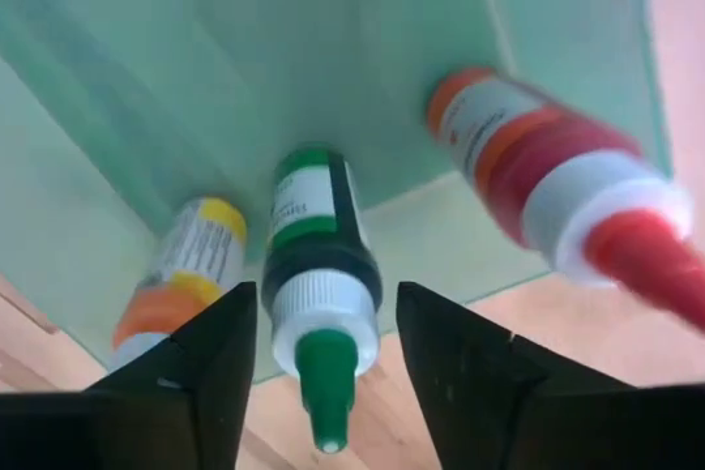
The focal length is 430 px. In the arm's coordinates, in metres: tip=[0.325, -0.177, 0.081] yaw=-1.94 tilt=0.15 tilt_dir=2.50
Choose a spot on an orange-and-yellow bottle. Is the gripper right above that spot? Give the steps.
Orange-and-yellow bottle: at (174, 282)
Where the gripper would land: (338, 307)
Gap right in the image ≈ -0.051 m
Gap up in the image ≈ -0.010 m (as if seen from straight overhead; perspective puts the point's pixel above the landing spot)
Image right, in the arm's axes = (cos(yaw), sin(yaw)) = (cos(-1.94), sin(-1.94)) = (-0.361, -0.933)
Image up, in the arm's axes = (-sin(yaw), cos(yaw)) = (0.933, -0.361)
Move = gap right × image right + gap up × image up = -0.051 × (-0.361, -0.933) + (-0.010) × (0.933, -0.361) = (0.009, 0.051) m
Target = tip + move = (0.325, -0.177) + (0.009, 0.051) = (0.334, -0.126) m
Length of the move = √(0.009² + 0.051²) = 0.052 m
Lined up (within 0.02 m)? 0.052 ≥ 0.02, so no
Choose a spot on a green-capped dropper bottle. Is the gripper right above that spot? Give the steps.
Green-capped dropper bottle: at (319, 282)
Where the gripper would land: (338, 307)
Gap right in the image ≈ -0.005 m
Gap up in the image ≈ 0.012 m
Image right, in the arm's axes = (cos(yaw), sin(yaw)) = (cos(-1.94), sin(-1.94)) = (-0.361, -0.933)
Image up, in the arm's axes = (-sin(yaw), cos(yaw)) = (0.933, -0.361)
Move = gap right × image right + gap up × image up = -0.005 × (-0.361, -0.933) + 0.012 × (0.933, -0.361) = (0.013, 0.000) m
Target = tip + move = (0.325, -0.177) + (0.013, 0.000) = (0.338, -0.177) m
Length of the move = √(0.013² + 0.000²) = 0.013 m
Lined up (within 0.02 m)? 0.013 < 0.02, so yes
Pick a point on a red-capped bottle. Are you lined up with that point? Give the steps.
Red-capped bottle: at (559, 183)
Where the gripper would land: (338, 307)
Gap right in the image ≈ 0.045 m
Gap up in the image ≈ 0.036 m
Image right, in the arm's axes = (cos(yaw), sin(yaw)) = (cos(-1.94), sin(-1.94)) = (-0.361, -0.933)
Image up, in the arm's axes = (-sin(yaw), cos(yaw)) = (0.933, -0.361)
Move = gap right × image right + gap up × image up = 0.045 × (-0.361, -0.933) + 0.036 × (0.933, -0.361) = (0.017, -0.055) m
Target = tip + move = (0.325, -0.177) + (0.017, -0.055) = (0.342, -0.232) m
Length of the move = √(0.017² + (-0.055)²) = 0.058 m
Lined up (within 0.02 m)? 0.058 ≥ 0.02, so no
